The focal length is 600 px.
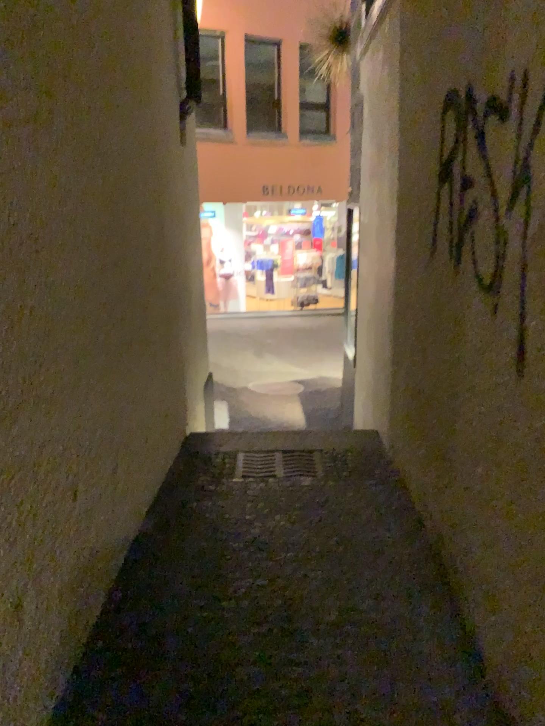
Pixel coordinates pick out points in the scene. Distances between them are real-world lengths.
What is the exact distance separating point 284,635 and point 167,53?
3081 millimetres

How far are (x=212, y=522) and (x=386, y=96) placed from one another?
2.58 meters

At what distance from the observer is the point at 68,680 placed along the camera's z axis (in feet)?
6.10

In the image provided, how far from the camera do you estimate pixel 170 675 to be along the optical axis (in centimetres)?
190

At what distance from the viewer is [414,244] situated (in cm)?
277

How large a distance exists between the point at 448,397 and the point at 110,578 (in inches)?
57.9

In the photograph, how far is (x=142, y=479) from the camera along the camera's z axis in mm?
2902

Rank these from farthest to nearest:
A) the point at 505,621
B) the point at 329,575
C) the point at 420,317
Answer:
the point at 420,317 → the point at 329,575 → the point at 505,621

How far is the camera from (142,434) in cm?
292

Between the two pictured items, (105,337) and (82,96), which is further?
(105,337)

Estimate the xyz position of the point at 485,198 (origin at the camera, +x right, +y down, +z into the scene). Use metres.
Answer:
(0.61, -0.45, 1.72)

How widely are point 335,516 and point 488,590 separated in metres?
1.24

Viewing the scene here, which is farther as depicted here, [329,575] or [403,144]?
[403,144]

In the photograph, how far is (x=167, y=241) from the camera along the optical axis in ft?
11.7

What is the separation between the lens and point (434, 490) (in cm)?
245

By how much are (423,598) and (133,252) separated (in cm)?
191

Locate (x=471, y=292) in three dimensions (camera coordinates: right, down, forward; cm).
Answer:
(62, -20, 188)

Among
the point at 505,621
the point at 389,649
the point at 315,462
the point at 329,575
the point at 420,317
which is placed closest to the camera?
the point at 505,621

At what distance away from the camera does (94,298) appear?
222 centimetres

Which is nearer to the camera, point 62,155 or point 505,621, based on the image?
point 505,621

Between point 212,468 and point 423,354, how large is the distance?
1.55m

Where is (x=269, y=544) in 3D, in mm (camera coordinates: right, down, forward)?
(-7, 844, 2691)

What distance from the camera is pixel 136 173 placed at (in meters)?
2.87
